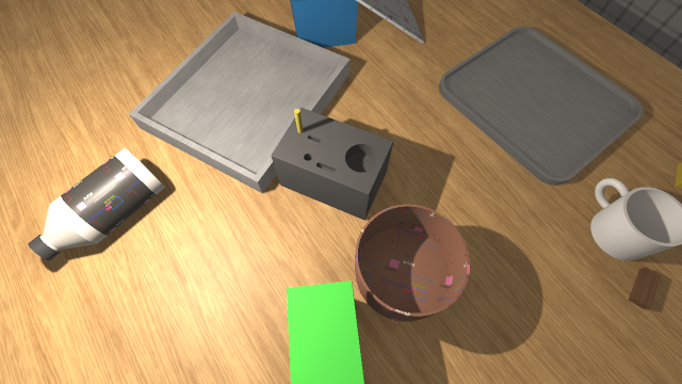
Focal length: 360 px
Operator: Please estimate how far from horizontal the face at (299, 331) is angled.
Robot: 0 degrees
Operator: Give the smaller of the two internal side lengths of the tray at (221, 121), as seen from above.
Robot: 8.2 inches
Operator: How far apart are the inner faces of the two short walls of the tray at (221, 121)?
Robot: 9.2 inches
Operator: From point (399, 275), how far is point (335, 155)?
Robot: 6.5 inches
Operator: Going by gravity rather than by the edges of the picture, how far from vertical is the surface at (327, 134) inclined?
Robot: 90 degrees
